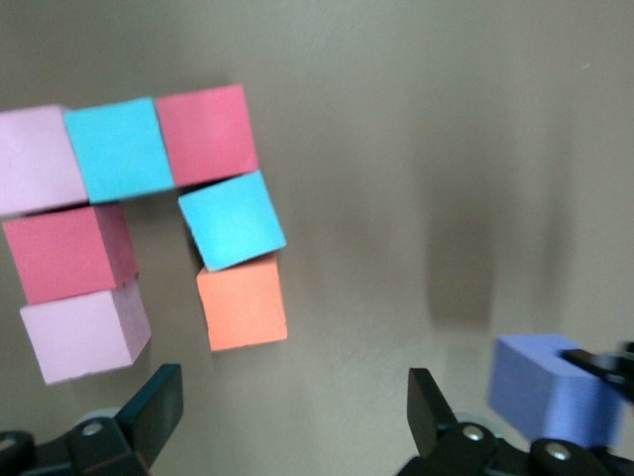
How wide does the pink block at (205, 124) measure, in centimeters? Approximately 5.8 cm.
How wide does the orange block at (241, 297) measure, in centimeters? Approximately 5.6 cm.
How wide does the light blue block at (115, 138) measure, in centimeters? Approximately 5.6 cm.
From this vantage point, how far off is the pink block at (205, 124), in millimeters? Approximately 261 mm.
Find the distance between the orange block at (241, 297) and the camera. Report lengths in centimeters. Approximately 28.2 cm.
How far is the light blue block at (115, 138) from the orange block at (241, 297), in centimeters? Approximately 13.8 cm.
